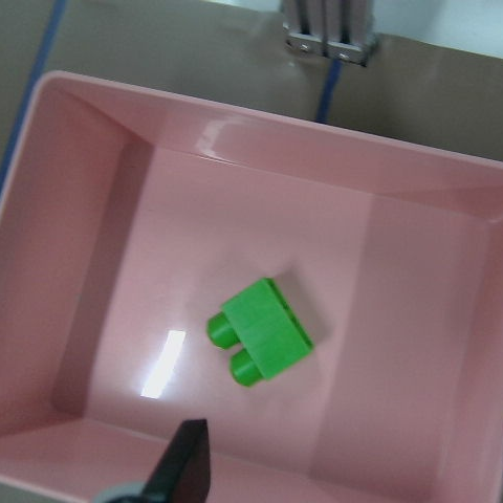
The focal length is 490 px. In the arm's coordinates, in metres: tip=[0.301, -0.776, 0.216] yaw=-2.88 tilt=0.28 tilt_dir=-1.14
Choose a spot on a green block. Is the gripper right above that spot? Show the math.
Green block: at (257, 319)
Going straight down, the gripper lands at: (350, 373)
Gap right in the image ≈ -0.063 m
Gap up in the image ≈ 0.042 m
Image right, in the arm's axes = (cos(yaw), sin(yaw)) = (cos(-2.88), sin(-2.88)) = (-0.966, -0.259)
Image up, in the arm's axes = (-sin(yaw), cos(yaw)) = (0.259, -0.966)
Move = gap right × image right + gap up × image up = -0.063 × (-0.966, -0.259) + 0.042 × (0.259, -0.966) = (0.072, -0.024) m
Target = tip + move = (0.301, -0.776) + (0.072, -0.024) = (0.373, -0.800) m
Distance to move = √(0.072² + (-0.024)²) = 0.076 m
Lined up (within 0.02 m)? 0.076 ≥ 0.02, so no
